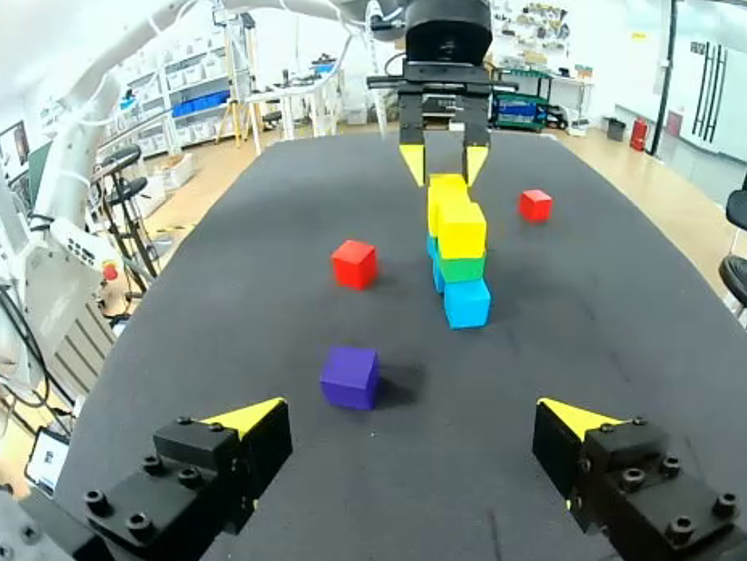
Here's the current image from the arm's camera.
the red cube @ [353, 263] width across:
4.1 cm
line length the red cube @ [353, 263] to the purple cube @ [351, 374]:
11.6 cm
the purple cube @ [351, 374] compared to the red cube @ [353, 263], nearer:
the purple cube
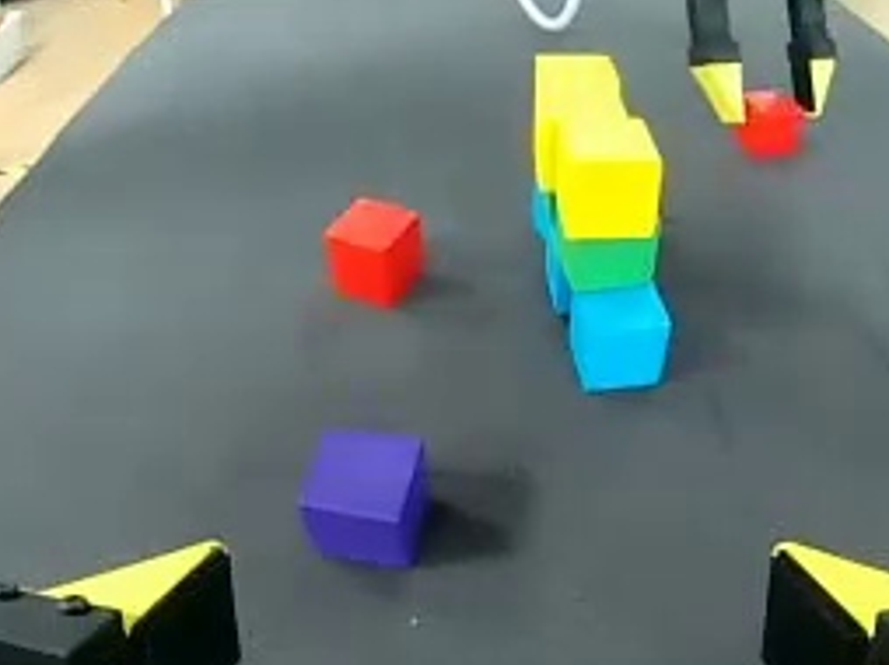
the loose red cube @ [372, 250] width across:
4.1 cm
line length the loose red cube @ [372, 250] to the purple cube @ [369, 491]:
11.6 cm
the purple cube @ [369, 491] compared to the loose red cube @ [372, 250], nearer:
the purple cube
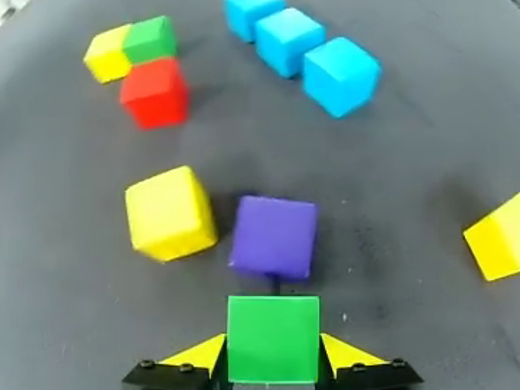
the purple cube @ [273, 234] width across:
3.0 cm
line length the table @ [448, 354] to the purple cube @ [273, 234]:
10.6 cm
the purple cube @ [273, 234] compared to the green cube @ [273, 334], nearer:
the green cube
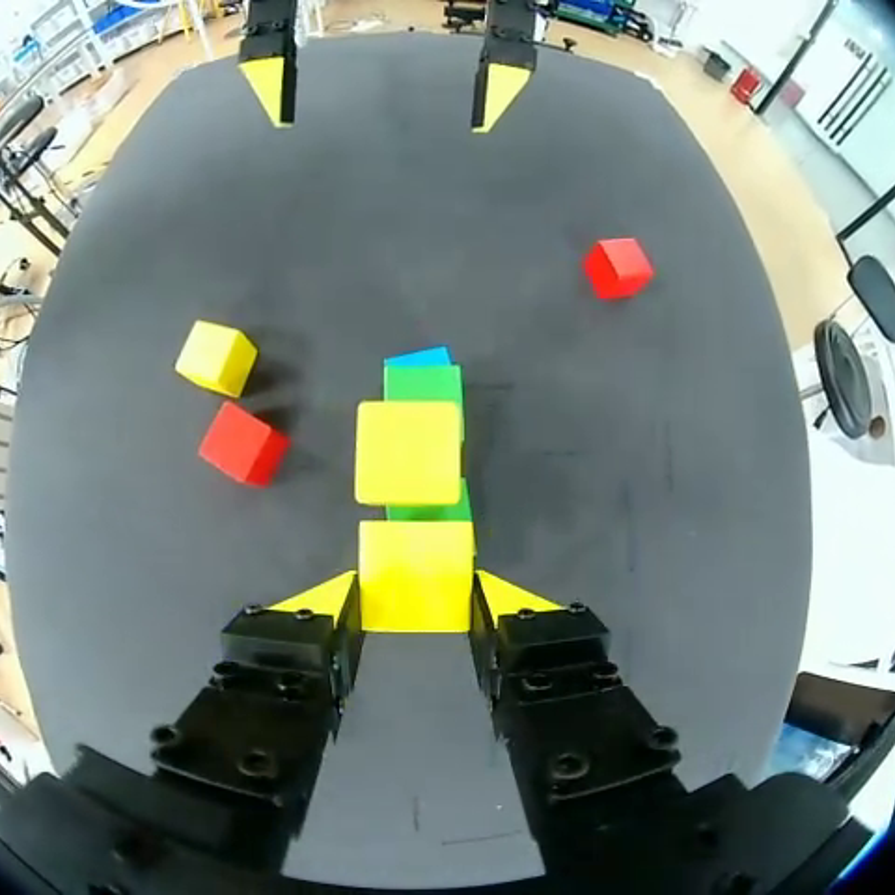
the held yellow cube width across:
2.9 cm
